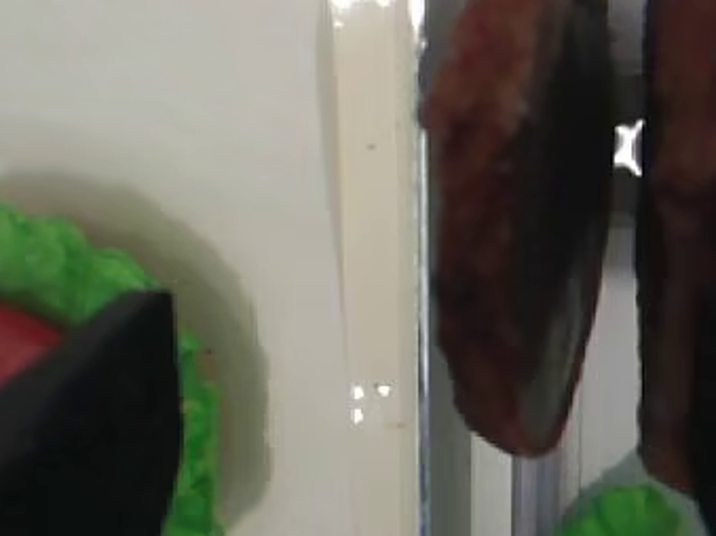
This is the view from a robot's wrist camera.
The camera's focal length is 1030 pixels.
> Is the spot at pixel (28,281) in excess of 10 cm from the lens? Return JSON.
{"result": true}
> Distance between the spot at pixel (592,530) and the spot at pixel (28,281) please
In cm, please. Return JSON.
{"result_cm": 14.4}
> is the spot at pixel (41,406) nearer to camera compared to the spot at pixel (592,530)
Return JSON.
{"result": true}
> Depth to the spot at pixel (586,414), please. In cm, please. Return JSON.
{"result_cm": 25.6}
